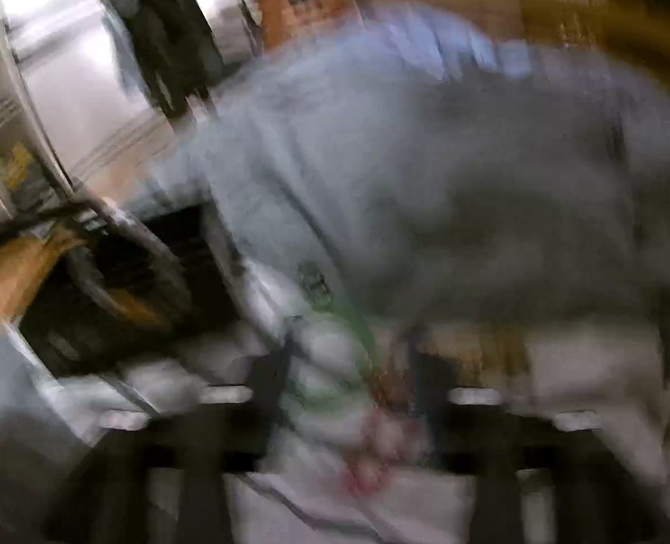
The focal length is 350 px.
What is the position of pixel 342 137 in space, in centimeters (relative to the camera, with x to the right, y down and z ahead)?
(0.7, -13.7, 34.0)

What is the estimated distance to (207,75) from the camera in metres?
1.228

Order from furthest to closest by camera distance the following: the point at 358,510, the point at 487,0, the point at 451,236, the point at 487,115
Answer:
the point at 487,0 → the point at 487,115 → the point at 451,236 → the point at 358,510

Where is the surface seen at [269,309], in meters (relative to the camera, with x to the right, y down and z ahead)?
(-0.051, 0.029, 0.271)

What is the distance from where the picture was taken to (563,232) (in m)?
0.200

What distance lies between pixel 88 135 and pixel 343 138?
2014 mm

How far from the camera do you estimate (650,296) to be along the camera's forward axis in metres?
0.157

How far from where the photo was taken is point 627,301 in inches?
6.03

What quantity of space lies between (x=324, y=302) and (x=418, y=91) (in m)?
0.301

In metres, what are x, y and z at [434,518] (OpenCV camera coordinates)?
(0.047, 0.124, 0.137)

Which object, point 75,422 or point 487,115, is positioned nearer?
point 75,422

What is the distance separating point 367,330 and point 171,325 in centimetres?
14.2

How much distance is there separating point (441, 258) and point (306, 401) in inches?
5.70

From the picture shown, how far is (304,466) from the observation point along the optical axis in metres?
0.193

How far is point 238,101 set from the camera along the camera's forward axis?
0.472 metres

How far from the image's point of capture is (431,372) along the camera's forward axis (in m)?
0.103

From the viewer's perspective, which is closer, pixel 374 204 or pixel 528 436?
pixel 528 436

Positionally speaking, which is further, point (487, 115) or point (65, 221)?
point (487, 115)

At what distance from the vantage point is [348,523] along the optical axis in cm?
16.0

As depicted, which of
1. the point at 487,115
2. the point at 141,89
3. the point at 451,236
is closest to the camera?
the point at 451,236

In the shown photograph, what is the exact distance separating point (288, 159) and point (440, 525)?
1.067ft

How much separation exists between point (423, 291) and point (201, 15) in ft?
4.744

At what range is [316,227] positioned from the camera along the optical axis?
293 millimetres
